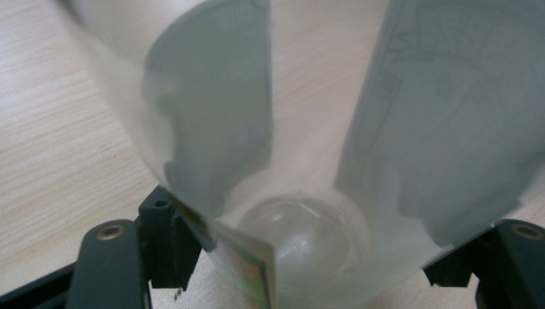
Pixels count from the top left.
The spot at 414,281 and the spot at 73,171 differ in depth, and the closer of them is the spot at 414,281.
Looking through the camera, the spot at 115,153 is about 15.6 cm away.
From the viewpoint of this photo, the spot at 30,134 is 16.3 cm away.
The spot at 442,296 sits 10.9 cm from the camera.
Of the spot at 61,128 and the spot at 19,218, nearest the camera position is the spot at 19,218.
